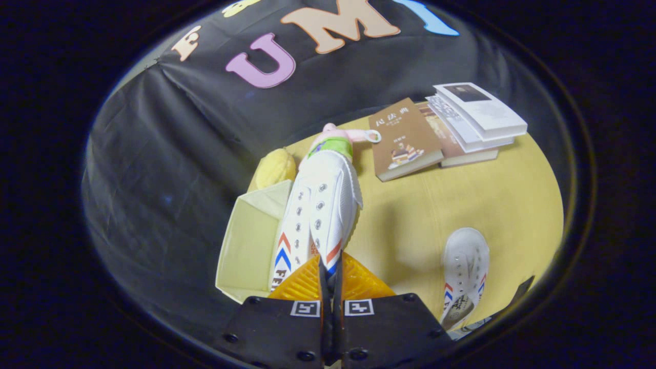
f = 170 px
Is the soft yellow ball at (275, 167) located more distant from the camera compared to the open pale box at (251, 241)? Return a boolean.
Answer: True
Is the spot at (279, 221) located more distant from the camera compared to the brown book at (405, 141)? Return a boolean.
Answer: True
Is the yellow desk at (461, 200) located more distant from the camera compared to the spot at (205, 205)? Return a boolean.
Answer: False
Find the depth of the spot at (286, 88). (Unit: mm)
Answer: About 617mm
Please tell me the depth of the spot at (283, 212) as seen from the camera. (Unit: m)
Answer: About 0.449m
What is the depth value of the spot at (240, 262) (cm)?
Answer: About 34.0cm
